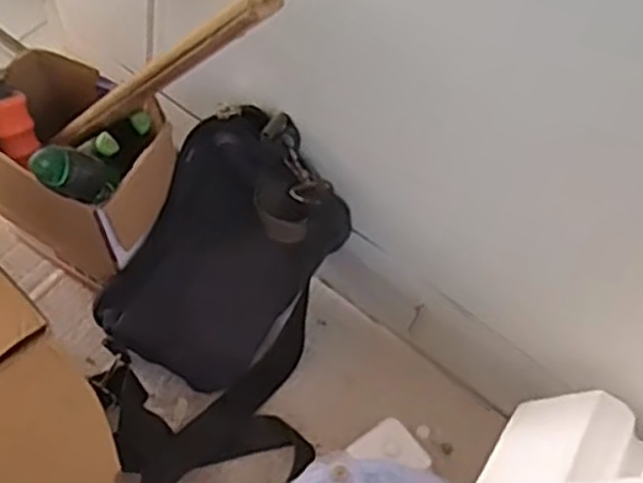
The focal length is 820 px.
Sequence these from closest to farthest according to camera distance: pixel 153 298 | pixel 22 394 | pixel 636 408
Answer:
1. pixel 22 394
2. pixel 636 408
3. pixel 153 298

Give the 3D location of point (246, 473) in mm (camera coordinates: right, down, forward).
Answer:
(-61, 187, 647)

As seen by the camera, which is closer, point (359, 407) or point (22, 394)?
point (22, 394)

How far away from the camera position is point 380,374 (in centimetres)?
70.7

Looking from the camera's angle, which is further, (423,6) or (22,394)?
(423,6)

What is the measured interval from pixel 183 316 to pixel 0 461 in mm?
217

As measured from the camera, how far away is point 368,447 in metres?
0.626

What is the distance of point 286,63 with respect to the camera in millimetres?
634

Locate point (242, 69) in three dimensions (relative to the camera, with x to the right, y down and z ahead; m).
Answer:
(-0.063, -0.133, 0.639)

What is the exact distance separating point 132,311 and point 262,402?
0.131 meters

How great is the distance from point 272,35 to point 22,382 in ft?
1.044

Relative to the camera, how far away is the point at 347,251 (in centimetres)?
70.4

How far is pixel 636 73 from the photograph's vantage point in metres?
0.586

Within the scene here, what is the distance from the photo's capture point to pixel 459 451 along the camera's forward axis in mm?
677

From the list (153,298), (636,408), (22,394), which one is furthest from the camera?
(153,298)

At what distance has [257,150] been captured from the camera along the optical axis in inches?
24.33

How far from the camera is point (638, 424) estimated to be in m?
0.573

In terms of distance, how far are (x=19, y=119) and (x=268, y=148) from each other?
0.205 m

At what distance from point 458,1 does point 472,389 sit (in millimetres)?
311

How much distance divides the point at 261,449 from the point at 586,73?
14.81 inches

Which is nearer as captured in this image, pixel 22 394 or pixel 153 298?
pixel 22 394

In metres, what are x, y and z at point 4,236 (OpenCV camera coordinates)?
(-0.293, -0.005, 0.731)

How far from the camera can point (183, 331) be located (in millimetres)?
665
